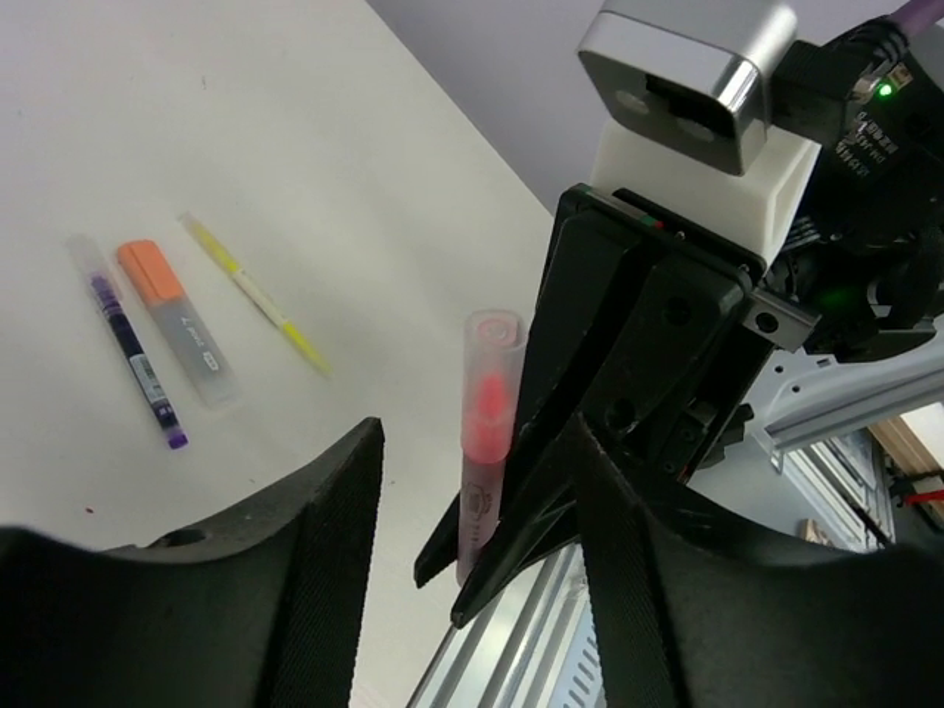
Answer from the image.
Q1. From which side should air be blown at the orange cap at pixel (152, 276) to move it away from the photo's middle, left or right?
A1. right

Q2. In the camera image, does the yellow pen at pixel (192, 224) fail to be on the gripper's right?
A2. yes

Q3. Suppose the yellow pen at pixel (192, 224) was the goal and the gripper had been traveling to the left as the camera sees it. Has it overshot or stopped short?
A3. stopped short

